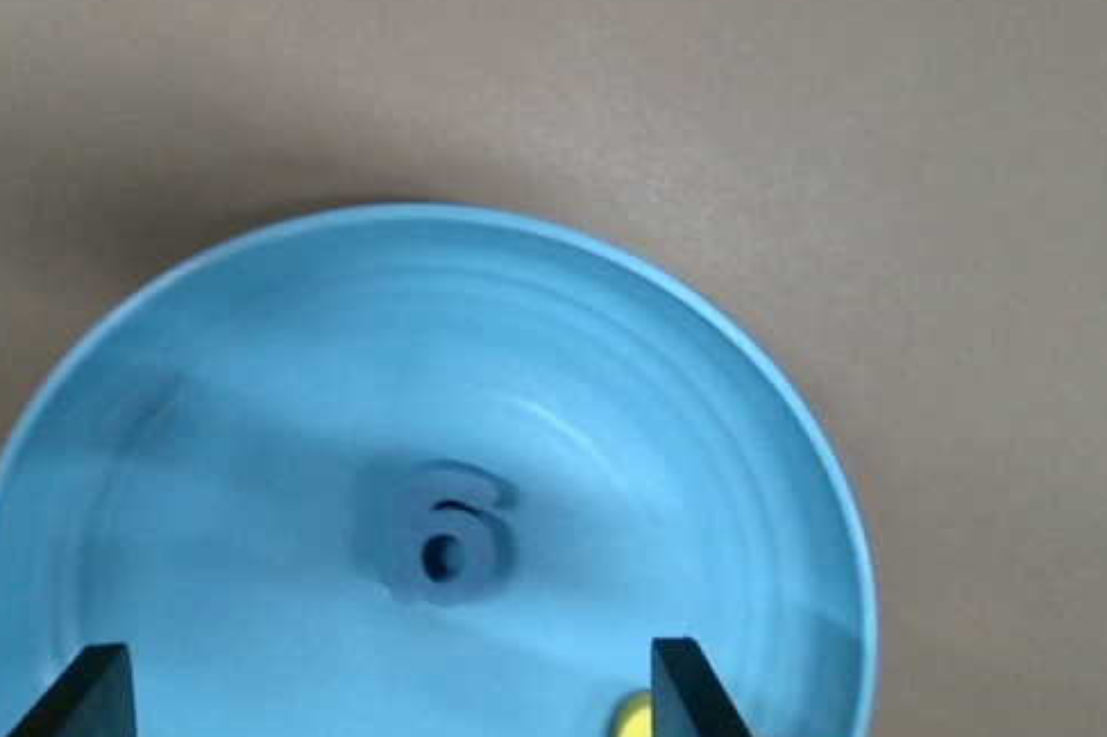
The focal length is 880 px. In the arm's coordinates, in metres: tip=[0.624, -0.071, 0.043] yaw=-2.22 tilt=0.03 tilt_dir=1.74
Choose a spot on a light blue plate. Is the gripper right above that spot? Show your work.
Light blue plate: at (198, 504)
Spot straight below the gripper: (406, 572)
Gap right in the picture: about -0.048 m
Gap up in the picture: about 0.015 m
Picture right, in the arm's axes = (cos(yaw), sin(yaw)) = (cos(-2.22), sin(-2.22)) = (-0.605, -0.797)
Picture up, in the arm's axes = (-sin(yaw), cos(yaw)) = (0.797, -0.605)
Move = gap right * picture right + gap up * picture up = -0.048 * (-0.605, -0.797) + 0.015 * (0.797, -0.605) = (0.041, 0.029) m
Target = tip + move = (0.624, -0.071) + (0.041, 0.029) = (0.665, -0.042) m
Length of the move = sqrt(0.041^2 + 0.029^2) = 0.050 m
Lined up (within 0.02 m)? 0.050 >= 0.02, so no
